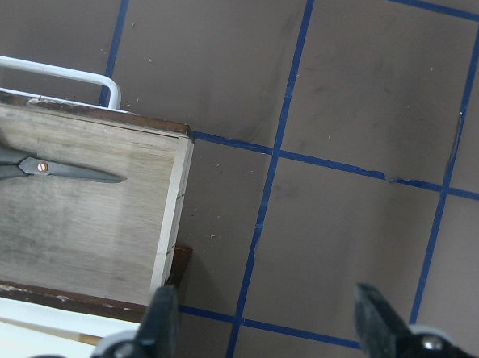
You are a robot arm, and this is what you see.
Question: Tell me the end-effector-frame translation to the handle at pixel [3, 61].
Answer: 23.6 cm left, 13.6 cm up, 21.0 cm forward

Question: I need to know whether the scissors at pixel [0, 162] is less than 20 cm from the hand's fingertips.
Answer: no

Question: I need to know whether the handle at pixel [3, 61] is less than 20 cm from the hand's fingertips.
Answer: no

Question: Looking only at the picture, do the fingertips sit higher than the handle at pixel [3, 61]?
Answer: no

